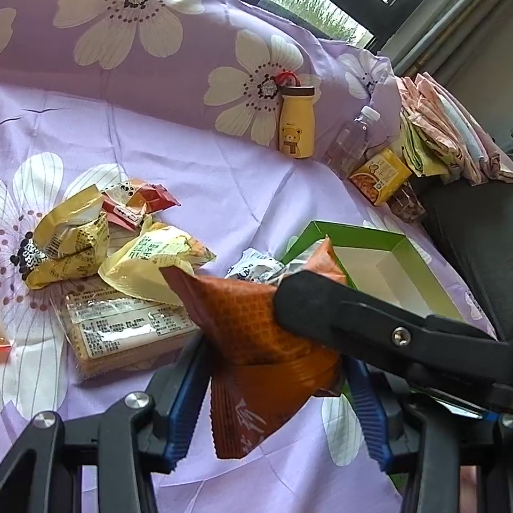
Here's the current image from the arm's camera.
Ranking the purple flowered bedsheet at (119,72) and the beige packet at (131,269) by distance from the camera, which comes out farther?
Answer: The more distant is the purple flowered bedsheet.
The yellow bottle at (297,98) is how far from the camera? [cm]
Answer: That's 54.6 cm.
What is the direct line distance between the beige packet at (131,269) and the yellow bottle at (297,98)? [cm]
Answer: It's about 46.0 cm.
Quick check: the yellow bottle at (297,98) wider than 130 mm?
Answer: No.
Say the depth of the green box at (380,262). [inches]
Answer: 19.0 in or so.
